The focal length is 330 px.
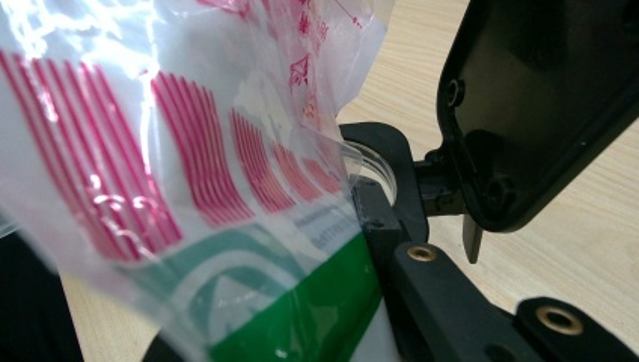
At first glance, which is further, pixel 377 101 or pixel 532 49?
pixel 377 101

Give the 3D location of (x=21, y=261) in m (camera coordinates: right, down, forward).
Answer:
(-0.281, 0.077, 0.308)

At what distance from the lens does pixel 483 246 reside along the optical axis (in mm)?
189

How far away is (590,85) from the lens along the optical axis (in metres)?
0.064

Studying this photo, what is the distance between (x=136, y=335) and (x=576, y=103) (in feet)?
0.720

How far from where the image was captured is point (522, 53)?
0.287 ft

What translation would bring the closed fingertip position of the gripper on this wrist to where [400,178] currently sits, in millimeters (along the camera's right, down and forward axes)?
(22, -7, 14)

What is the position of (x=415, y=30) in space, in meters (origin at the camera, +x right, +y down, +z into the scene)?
(0.108, -0.169, 0.368)

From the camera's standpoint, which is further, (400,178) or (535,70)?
(400,178)

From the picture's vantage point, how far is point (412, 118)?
27.1 cm

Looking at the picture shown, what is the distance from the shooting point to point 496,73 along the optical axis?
0.327 feet

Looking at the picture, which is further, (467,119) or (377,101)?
(377,101)

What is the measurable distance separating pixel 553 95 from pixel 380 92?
9.20 inches

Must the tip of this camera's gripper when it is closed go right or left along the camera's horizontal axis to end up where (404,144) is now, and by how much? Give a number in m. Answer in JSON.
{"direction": "right", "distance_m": 0.027}

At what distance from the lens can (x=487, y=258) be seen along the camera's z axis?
18.4 cm

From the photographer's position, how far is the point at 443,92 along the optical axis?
0.427ft

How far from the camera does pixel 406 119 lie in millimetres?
271

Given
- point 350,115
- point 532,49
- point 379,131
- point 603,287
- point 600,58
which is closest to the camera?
point 600,58

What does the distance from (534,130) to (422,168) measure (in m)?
0.051

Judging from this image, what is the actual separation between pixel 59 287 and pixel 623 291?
40.9cm

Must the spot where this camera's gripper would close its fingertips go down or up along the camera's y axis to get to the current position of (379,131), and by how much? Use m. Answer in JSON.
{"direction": "up", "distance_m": 0.028}

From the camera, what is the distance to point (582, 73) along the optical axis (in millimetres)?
66

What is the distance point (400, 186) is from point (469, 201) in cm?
2.6

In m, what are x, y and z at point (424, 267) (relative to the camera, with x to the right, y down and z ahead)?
(0.020, 0.017, 0.063)

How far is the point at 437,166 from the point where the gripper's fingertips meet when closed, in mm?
41

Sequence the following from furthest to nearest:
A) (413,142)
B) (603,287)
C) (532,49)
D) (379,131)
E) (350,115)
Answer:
(350,115)
(413,142)
(603,287)
(379,131)
(532,49)

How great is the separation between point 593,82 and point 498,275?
141 mm
